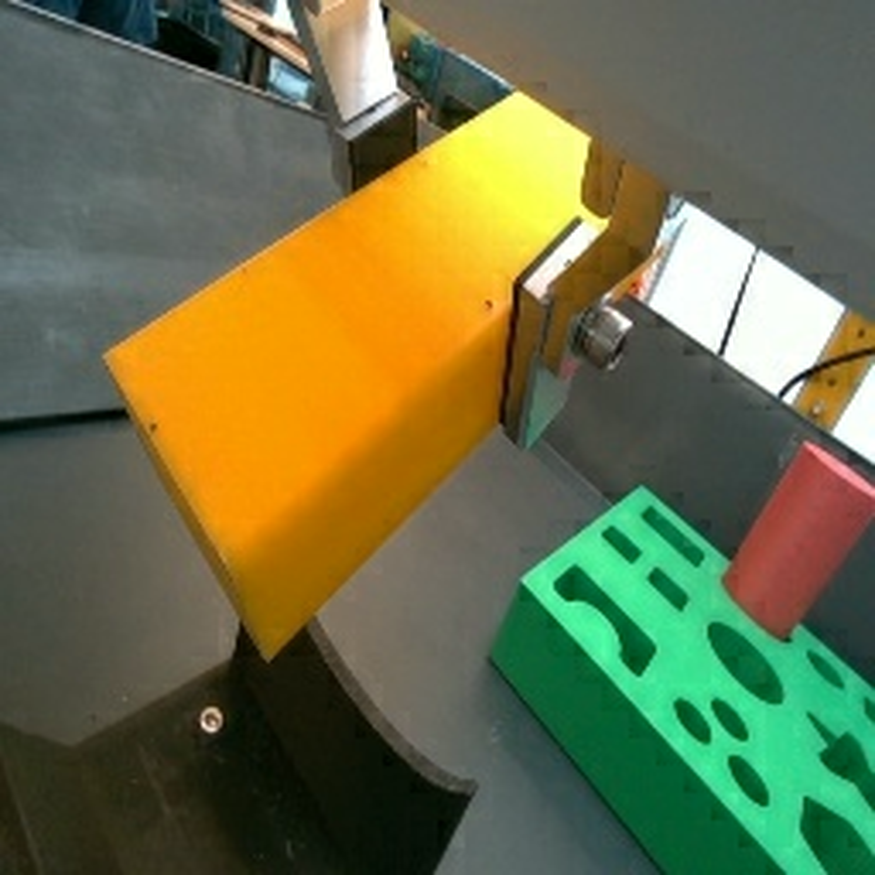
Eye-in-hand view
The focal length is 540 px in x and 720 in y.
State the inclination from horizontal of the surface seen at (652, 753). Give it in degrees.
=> 89
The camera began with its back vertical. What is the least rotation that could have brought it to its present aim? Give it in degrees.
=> 26
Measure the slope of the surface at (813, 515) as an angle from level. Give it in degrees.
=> 87
